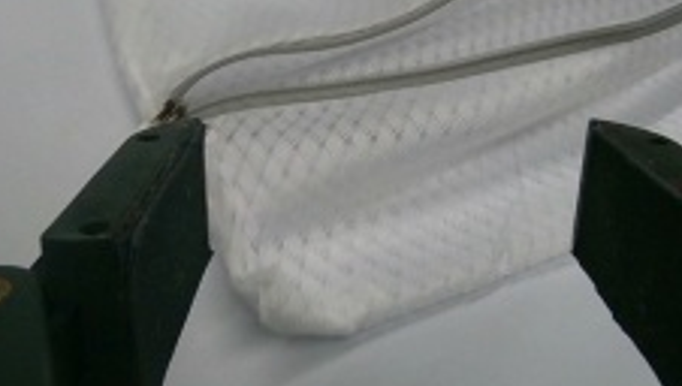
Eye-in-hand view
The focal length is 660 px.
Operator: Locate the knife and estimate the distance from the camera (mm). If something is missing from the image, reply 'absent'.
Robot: absent
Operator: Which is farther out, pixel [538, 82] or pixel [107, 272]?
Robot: Pixel [538, 82].
